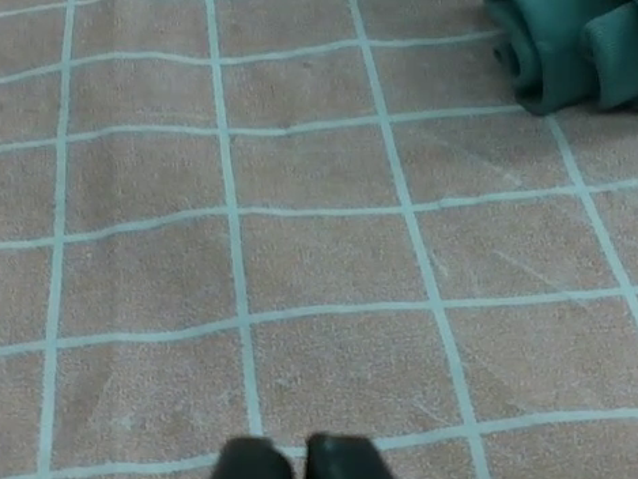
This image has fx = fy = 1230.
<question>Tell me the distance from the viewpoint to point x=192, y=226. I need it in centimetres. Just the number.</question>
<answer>32.7</answer>
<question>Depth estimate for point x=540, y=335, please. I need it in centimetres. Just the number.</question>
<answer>29.6</answer>
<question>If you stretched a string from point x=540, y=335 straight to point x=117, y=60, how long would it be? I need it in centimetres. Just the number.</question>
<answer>16.7</answer>
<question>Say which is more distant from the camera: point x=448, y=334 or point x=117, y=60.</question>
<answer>point x=117, y=60</answer>
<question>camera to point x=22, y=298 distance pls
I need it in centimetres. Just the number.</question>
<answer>31.0</answer>
